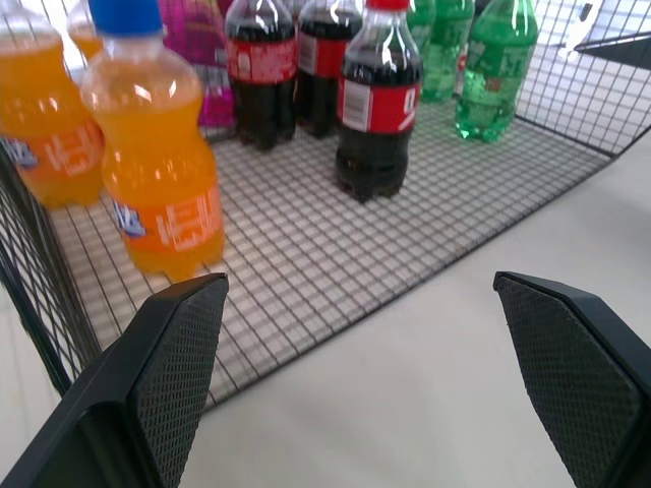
[request] How far does the camera sit from the surface at (x=620, y=376)?
[reply] ~6.1 cm
[request] How far does the camera sit from the surface at (x=497, y=135)?
[reply] ~41.5 cm
[request] How far does the camera sit from the surface at (x=368, y=178)?
[reply] ~30.9 cm
[request] How far does the camera sit from the surface at (x=331, y=373)?
[reply] ~21.0 cm
